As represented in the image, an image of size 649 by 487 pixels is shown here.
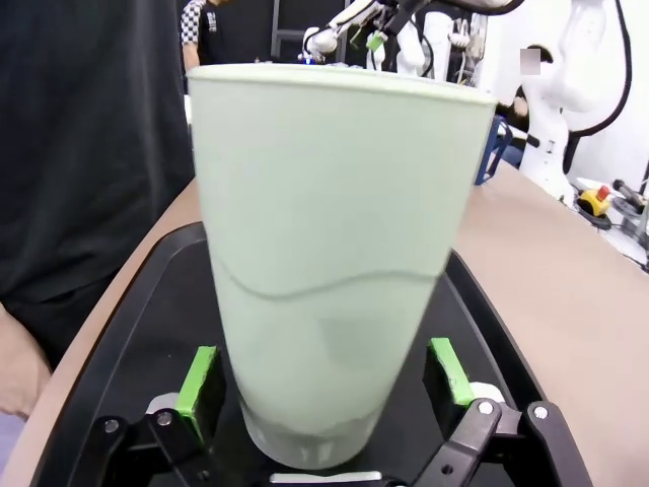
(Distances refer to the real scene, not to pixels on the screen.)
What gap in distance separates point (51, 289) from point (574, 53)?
3.507ft

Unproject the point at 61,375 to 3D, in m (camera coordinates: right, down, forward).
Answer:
(-0.151, 0.073, 0.164)

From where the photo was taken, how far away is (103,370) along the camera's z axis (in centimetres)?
17.8

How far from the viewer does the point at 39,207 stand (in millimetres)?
241

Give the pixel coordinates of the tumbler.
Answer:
(330, 264)

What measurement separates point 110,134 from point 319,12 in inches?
171.32

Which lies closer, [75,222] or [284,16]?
[75,222]

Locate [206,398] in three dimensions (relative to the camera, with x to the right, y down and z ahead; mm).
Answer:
(-38, 48, 108)

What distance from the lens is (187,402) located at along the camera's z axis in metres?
0.097

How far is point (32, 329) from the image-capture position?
0.814ft

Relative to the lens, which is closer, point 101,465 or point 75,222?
point 101,465

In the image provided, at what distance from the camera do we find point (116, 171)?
1.031ft

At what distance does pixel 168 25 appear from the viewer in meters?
0.351

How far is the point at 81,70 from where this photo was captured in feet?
0.787

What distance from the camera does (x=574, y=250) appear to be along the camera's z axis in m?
0.377

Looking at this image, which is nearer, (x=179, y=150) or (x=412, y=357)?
(x=412, y=357)

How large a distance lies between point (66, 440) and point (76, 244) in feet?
0.668

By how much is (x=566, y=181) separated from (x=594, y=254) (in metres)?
0.595
